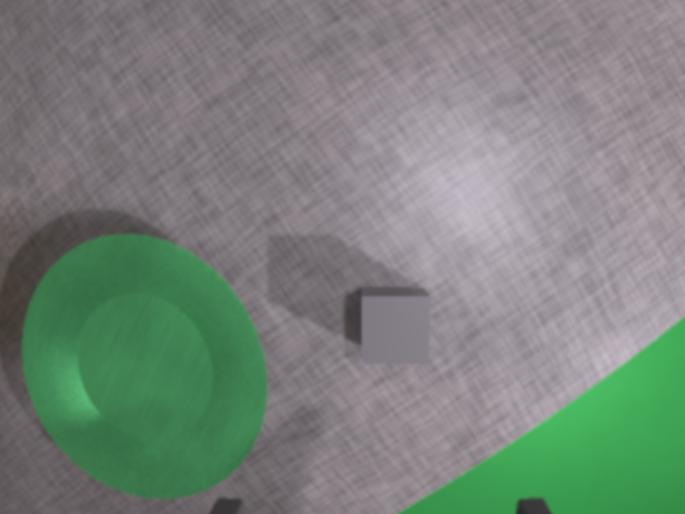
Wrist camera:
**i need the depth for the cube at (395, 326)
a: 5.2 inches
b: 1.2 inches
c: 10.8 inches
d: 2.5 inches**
c: 10.8 inches

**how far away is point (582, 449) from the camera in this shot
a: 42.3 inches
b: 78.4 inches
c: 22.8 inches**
a: 42.3 inches

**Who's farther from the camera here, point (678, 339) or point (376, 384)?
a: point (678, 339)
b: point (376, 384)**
a: point (678, 339)

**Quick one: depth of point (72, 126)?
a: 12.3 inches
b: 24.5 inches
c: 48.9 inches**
a: 12.3 inches

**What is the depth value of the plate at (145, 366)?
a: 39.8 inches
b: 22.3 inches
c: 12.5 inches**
c: 12.5 inches

